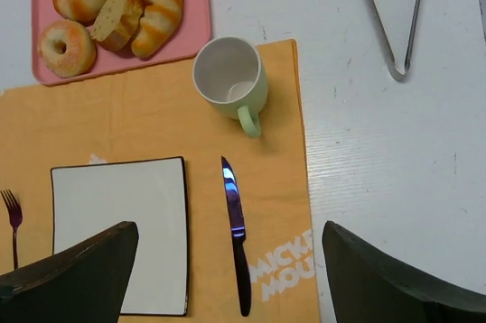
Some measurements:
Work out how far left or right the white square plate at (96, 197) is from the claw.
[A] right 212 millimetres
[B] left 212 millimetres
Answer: B
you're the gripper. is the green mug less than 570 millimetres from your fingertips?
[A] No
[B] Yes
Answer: B
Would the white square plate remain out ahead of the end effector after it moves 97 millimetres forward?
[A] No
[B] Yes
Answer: B
